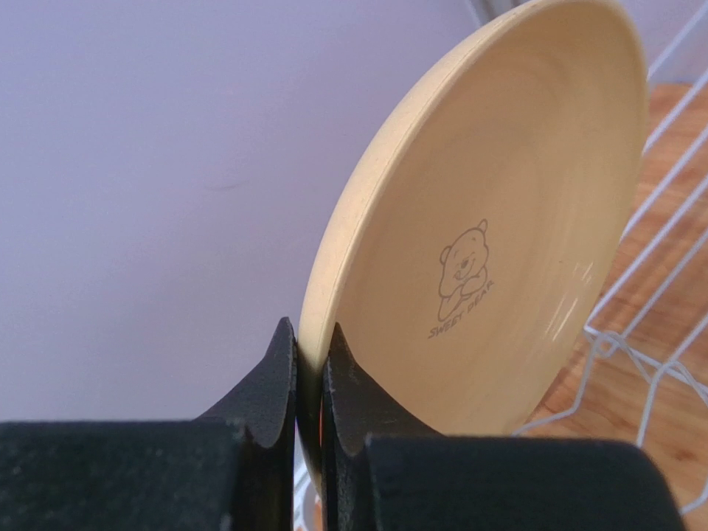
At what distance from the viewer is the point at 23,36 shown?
0.249 metres

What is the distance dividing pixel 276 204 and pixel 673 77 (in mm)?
329

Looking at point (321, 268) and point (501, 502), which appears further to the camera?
point (321, 268)

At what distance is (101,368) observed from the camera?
0.321m

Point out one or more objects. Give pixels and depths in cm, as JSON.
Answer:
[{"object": "cream-tan plate", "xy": [501, 210], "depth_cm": 18.7}]

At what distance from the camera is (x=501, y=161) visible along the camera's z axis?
173 mm

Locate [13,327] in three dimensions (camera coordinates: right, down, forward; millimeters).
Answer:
(-214, 39, 282)

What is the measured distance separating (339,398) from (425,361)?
0.108 metres

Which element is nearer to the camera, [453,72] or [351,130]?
[453,72]

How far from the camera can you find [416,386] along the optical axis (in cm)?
18.6

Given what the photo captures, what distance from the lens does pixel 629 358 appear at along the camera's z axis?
1.029ft

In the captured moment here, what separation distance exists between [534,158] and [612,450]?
164 millimetres

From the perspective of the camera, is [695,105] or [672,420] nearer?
[672,420]

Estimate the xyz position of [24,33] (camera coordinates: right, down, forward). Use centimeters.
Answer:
(-18.2, -12.9, 25.0)

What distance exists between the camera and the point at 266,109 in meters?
0.340

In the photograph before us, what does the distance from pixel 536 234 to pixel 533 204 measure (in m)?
0.016

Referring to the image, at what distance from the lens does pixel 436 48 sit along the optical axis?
0.414 meters

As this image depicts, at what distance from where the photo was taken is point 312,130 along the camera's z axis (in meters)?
0.367
